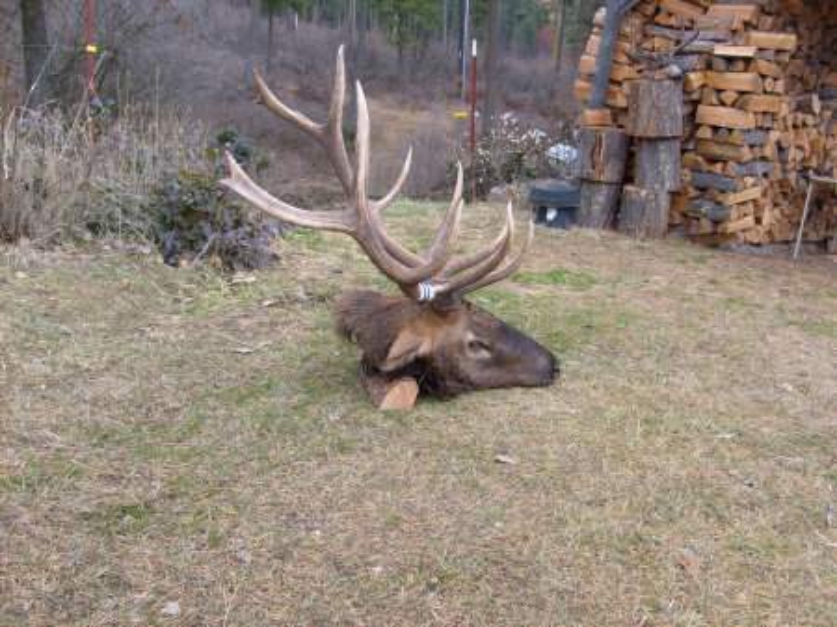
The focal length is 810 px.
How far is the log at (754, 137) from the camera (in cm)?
815.6
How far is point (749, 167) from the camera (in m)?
8.301
